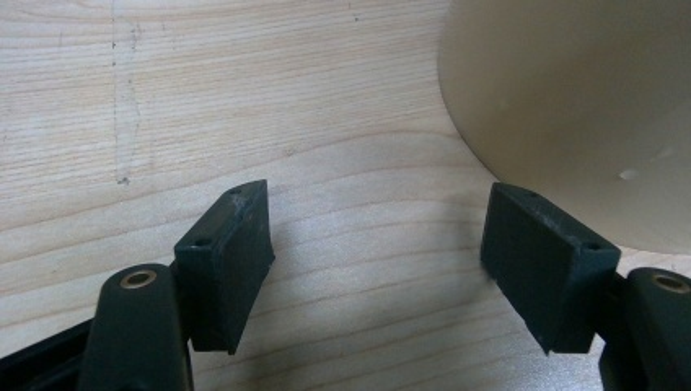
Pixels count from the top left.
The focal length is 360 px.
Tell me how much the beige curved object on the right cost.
I can't tell its price from a photo.

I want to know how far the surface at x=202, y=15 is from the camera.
About 15.6 centimeters.

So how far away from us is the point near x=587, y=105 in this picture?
About 9.1 centimeters.

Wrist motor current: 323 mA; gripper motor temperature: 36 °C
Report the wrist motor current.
The wrist motor current is 323 mA.

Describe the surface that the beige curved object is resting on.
It is a pale surface with a visible wood grain and a few dark marks.

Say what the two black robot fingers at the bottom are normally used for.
Grasping and holding objects

